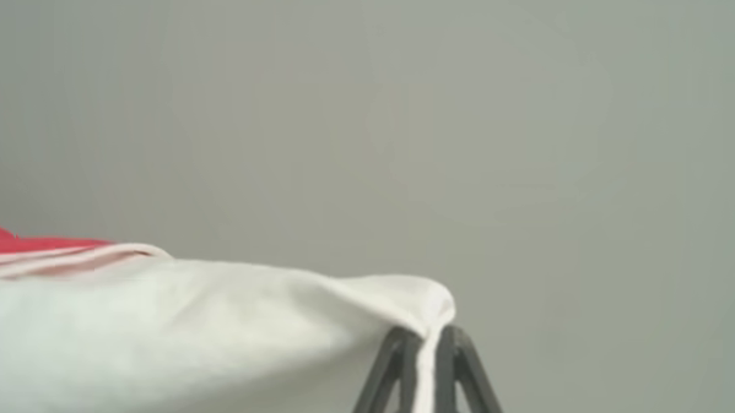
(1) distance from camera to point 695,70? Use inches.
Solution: 12 inches
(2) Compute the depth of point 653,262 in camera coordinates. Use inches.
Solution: 13 inches
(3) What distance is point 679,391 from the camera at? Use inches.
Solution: 13 inches
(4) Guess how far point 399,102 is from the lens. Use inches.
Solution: 13 inches
